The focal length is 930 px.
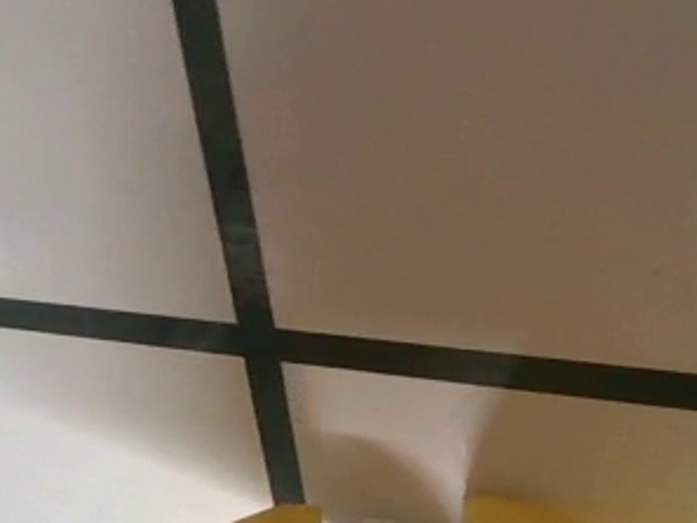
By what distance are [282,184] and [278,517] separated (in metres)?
0.031

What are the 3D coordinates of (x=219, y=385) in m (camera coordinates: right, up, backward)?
(-0.013, -0.012, -0.094)

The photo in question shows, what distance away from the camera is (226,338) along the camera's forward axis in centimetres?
9.0

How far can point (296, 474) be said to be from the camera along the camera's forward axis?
98 millimetres

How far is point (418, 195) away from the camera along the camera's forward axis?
75mm

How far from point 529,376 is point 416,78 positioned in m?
0.029

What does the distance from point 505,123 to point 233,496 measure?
0.181 ft

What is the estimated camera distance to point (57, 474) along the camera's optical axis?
111mm

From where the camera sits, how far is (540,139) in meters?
0.069

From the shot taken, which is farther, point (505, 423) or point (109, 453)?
point (109, 453)

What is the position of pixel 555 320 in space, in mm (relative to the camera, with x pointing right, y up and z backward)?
(17, -5, -77)

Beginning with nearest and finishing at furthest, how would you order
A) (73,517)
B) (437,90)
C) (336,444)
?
(437,90) → (336,444) → (73,517)

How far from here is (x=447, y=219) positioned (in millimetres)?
75

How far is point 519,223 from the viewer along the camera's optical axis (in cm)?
7.4

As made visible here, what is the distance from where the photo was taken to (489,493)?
3.53 inches

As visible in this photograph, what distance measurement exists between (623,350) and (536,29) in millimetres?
29

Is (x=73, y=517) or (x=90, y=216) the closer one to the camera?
(x=90, y=216)

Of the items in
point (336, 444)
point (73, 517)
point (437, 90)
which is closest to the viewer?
point (437, 90)

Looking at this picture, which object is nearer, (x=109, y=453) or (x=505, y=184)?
(x=505, y=184)

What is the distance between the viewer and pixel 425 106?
70 millimetres

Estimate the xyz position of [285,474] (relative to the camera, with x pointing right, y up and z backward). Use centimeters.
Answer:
(-0.7, -2.2, -9.9)

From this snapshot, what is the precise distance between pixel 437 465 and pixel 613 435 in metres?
0.018

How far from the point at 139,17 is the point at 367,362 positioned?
37 millimetres
